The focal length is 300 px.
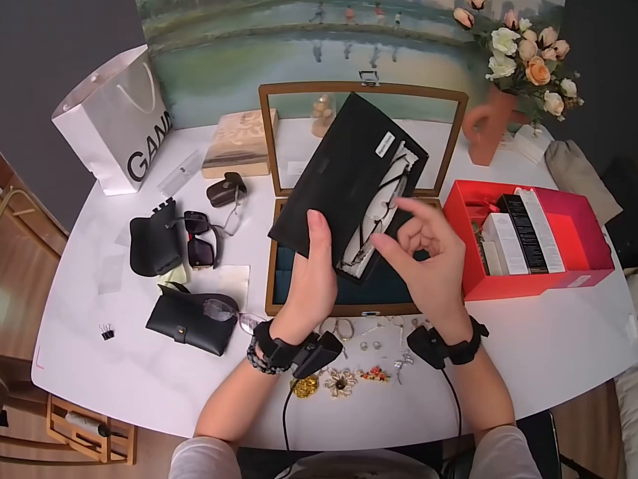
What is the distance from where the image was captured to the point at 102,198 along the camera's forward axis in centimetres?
68.7

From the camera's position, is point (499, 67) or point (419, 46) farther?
point (419, 46)

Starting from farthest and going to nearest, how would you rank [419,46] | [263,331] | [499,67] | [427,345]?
[419,46] > [499,67] > [427,345] > [263,331]

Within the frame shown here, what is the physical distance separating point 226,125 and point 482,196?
27.07 inches

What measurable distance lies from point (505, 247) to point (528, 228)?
0.09m

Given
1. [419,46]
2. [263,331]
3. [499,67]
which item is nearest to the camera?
[263,331]

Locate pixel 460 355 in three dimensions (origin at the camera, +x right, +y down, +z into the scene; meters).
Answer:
(0.172, 0.139, 0.310)

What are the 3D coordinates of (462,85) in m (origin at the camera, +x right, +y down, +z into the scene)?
(0.426, -0.450, 0.712)

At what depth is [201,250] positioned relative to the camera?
1.941ft

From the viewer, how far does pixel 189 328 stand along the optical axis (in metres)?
0.47

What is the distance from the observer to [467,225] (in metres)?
0.49

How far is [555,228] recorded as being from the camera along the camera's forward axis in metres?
0.48

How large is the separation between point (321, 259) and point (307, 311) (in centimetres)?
5.6

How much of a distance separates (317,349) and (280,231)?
0.14 metres

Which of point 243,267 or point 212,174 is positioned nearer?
point 243,267

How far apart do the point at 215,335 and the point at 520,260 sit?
0.55 meters

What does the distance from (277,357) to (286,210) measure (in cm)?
15.9

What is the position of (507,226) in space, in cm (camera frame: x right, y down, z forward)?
(35.9, -2.5, 48.2)

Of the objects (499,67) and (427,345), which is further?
(499,67)

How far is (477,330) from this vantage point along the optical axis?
12.32 inches

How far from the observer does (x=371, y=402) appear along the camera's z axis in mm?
418

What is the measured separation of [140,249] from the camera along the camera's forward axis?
0.56 metres

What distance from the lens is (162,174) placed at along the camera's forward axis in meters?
0.72
